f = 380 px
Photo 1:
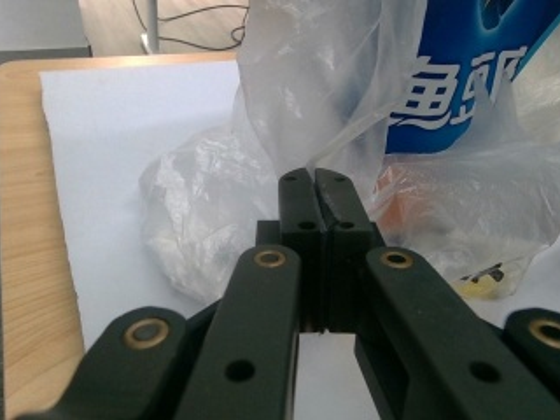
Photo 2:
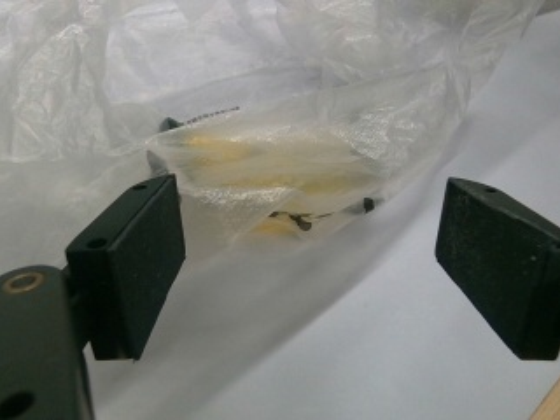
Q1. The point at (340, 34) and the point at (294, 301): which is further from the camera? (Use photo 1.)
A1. the point at (340, 34)

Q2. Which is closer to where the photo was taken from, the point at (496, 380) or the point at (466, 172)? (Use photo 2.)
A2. the point at (496, 380)

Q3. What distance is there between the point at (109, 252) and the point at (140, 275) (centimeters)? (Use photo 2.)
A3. 1.3 centimeters

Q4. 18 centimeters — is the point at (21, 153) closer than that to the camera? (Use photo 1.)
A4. no

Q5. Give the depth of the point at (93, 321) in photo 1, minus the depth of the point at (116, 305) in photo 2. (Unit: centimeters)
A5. 15.8 centimeters

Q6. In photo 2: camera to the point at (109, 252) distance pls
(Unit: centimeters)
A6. 7.0 centimeters

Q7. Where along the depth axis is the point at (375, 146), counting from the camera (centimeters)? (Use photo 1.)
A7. 14.7 centimeters

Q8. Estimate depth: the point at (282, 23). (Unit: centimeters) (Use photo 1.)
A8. 14.0 centimeters

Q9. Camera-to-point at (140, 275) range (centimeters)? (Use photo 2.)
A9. 8.1 centimeters

